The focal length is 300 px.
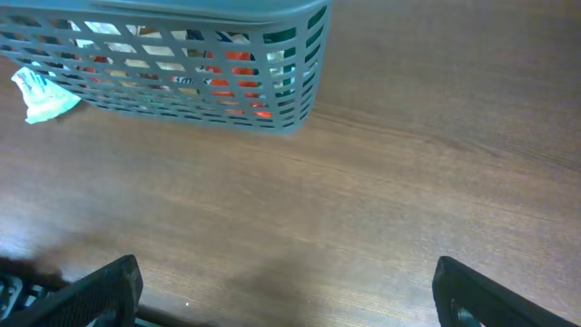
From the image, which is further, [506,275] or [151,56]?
[506,275]

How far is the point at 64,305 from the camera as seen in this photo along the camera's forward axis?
2.52 inches

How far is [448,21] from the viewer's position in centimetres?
49.5

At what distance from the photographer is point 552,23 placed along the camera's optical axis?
476 millimetres

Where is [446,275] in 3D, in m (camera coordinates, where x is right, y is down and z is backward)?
(0.047, 0.034, -0.088)

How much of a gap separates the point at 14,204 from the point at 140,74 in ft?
1.09

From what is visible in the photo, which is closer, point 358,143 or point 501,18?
point 358,143

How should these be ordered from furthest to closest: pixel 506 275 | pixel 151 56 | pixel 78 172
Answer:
pixel 78 172 > pixel 506 275 > pixel 151 56

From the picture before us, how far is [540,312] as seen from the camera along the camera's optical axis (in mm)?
61

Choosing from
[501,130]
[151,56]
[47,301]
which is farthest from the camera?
[501,130]

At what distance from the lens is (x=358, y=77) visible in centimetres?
47.2

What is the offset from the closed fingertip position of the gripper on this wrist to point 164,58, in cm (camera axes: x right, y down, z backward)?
(-11.1, -12.9, -17.1)

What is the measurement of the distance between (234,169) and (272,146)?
0.07 m

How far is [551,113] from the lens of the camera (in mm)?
425

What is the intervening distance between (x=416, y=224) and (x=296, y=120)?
0.694 feet

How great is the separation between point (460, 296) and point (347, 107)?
397 mm

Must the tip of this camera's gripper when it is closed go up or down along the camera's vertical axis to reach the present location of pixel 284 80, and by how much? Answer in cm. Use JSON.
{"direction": "up", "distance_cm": 11.8}

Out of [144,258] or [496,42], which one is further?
[496,42]

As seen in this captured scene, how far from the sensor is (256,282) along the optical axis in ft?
1.25

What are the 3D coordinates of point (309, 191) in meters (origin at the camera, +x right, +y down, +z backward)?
(0.030, 0.041, -0.417)

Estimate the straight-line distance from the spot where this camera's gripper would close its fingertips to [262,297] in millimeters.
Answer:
314

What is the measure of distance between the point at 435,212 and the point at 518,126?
184 mm

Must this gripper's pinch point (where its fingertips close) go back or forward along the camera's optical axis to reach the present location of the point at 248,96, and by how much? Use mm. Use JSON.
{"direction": "forward", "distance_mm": 227}

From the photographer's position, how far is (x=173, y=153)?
1.491 feet

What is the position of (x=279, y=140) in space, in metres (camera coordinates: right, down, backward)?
(-0.013, -0.033, -0.447)

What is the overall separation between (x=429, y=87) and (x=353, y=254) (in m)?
0.28

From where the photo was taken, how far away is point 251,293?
1.239ft
